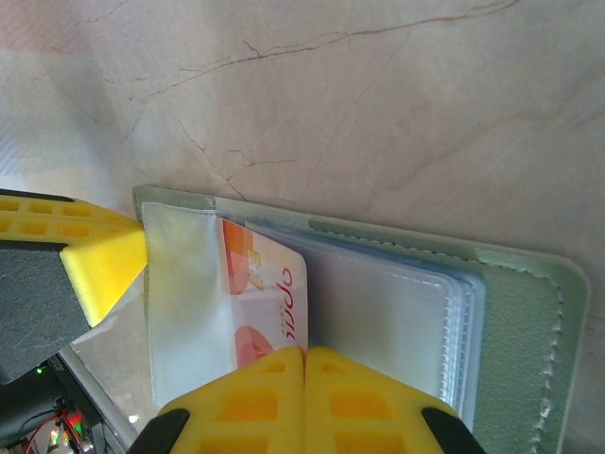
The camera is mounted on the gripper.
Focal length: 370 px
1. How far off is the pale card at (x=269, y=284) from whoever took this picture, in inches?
~4.3 inches.
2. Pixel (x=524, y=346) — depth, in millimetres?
~72 millimetres.
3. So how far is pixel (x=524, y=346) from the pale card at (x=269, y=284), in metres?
~0.064 metres.
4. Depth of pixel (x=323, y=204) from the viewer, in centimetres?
~9.6 centimetres.
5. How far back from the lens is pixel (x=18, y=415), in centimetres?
~34.4 centimetres.
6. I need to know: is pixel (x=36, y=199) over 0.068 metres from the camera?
Yep.
